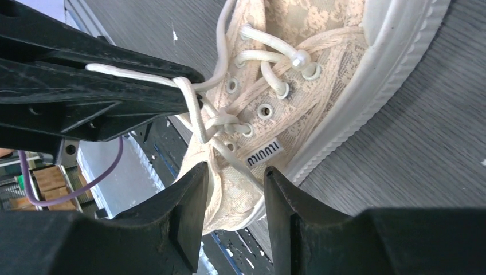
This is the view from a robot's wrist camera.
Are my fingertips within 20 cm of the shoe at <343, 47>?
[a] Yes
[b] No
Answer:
a
